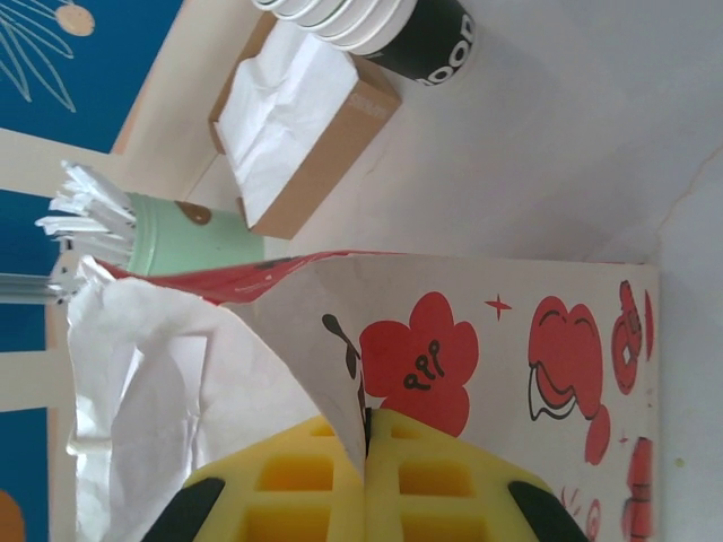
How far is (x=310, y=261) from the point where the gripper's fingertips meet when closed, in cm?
3.8

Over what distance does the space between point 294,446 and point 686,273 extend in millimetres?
269

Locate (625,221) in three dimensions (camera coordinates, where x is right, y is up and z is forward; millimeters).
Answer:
(168, 31, 278)

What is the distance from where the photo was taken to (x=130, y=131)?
0.629 meters

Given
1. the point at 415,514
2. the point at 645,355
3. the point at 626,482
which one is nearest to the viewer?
the point at 415,514

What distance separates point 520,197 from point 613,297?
5.45 inches

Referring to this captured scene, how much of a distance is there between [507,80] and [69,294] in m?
0.451

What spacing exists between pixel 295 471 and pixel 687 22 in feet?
1.099

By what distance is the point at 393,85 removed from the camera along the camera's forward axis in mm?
426

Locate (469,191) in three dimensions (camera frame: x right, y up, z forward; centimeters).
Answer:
(8.9, 6.5, 35.9)

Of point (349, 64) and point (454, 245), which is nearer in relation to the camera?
point (454, 245)

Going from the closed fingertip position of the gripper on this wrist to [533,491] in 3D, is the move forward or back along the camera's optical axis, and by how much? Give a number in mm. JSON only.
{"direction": "back", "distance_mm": 33}

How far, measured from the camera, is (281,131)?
1.570ft

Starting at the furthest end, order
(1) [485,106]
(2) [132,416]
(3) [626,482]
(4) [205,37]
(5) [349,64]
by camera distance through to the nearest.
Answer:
(4) [205,37] → (5) [349,64] → (1) [485,106] → (3) [626,482] → (2) [132,416]

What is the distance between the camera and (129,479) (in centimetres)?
16.1

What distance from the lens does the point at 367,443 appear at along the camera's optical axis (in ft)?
0.243

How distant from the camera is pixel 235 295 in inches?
3.21

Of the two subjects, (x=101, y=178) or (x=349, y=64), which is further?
(x=101, y=178)

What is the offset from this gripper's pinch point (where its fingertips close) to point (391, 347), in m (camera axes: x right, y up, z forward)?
(0.006, 0.015, 0.013)

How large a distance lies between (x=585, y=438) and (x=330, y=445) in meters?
0.150

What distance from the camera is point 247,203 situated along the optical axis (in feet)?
1.639

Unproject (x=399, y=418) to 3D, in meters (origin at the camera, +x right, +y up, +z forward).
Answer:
(0.008, -0.028, 0.084)

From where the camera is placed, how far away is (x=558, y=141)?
1.021ft

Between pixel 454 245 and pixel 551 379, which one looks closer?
pixel 551 379

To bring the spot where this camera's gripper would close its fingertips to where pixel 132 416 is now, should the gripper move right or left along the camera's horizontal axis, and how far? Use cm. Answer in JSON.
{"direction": "left", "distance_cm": 8.4}

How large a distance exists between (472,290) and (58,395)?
0.923m

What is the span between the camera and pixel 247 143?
527 millimetres
